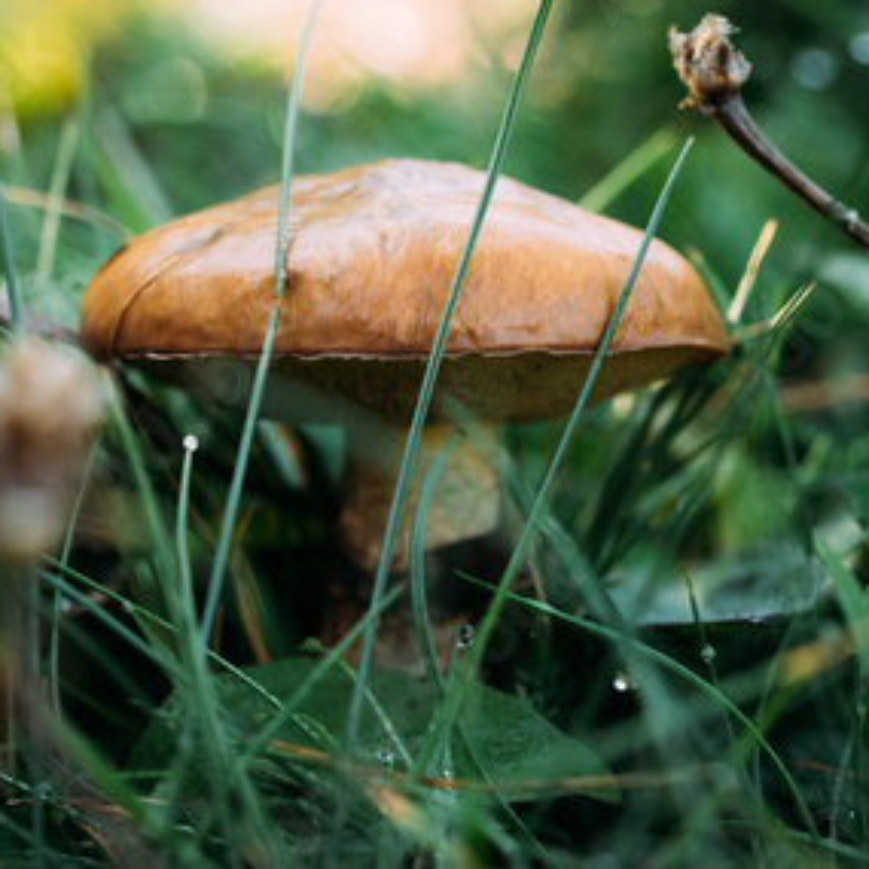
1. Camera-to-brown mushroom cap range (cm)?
around 17.2 cm
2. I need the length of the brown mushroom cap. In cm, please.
around 7.9 cm
